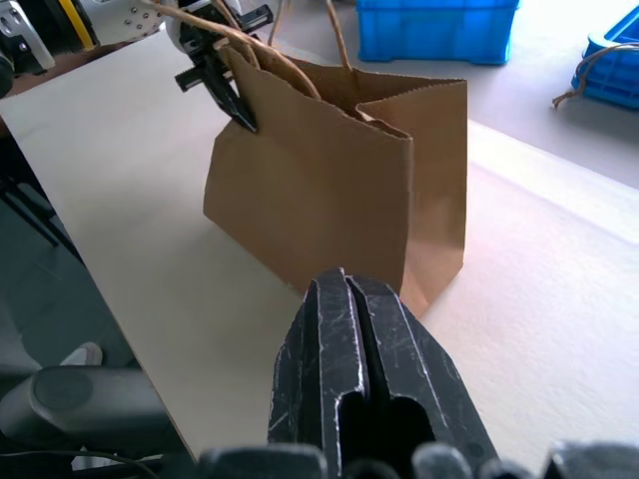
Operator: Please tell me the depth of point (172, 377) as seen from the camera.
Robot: 0.278 m
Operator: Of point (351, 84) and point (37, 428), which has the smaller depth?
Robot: point (351, 84)
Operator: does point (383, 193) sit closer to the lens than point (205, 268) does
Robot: yes
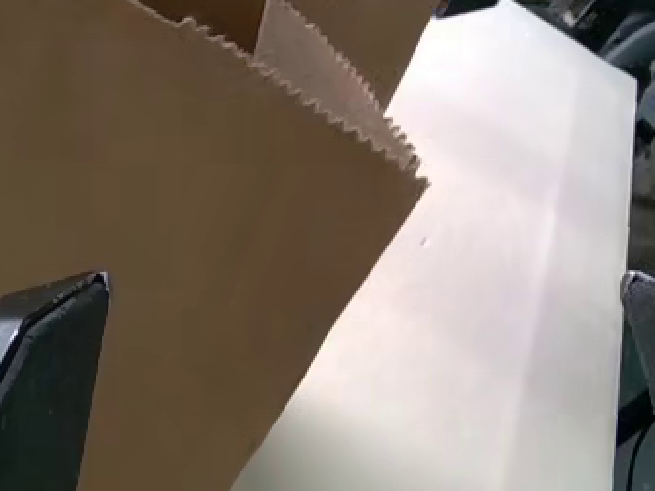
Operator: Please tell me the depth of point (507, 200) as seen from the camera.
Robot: 0.452 m
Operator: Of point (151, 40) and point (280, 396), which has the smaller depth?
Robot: point (151, 40)
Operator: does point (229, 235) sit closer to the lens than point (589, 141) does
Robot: yes
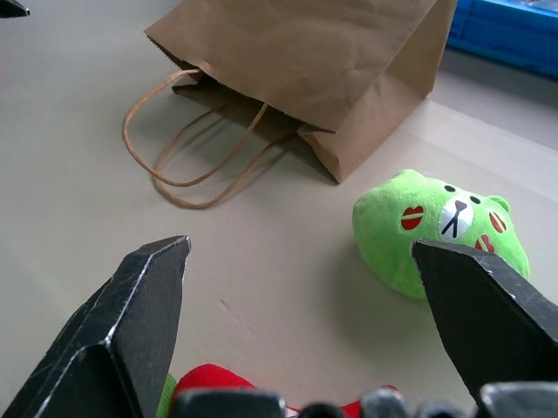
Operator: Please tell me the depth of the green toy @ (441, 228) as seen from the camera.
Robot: 0.171 m
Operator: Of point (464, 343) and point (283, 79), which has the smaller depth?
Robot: point (464, 343)
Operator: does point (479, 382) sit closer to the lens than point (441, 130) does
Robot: yes
